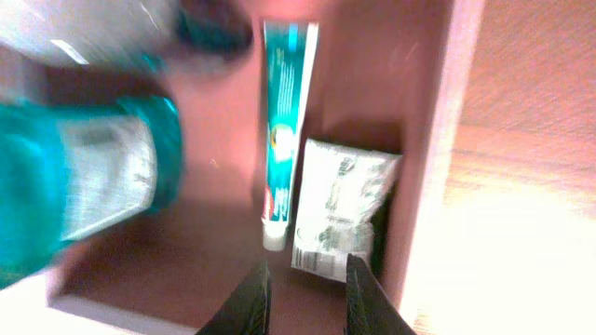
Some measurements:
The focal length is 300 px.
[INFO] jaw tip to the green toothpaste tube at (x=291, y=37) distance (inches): 5.9
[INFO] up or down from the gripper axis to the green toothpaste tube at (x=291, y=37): up
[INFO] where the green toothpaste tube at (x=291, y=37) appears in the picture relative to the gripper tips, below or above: above
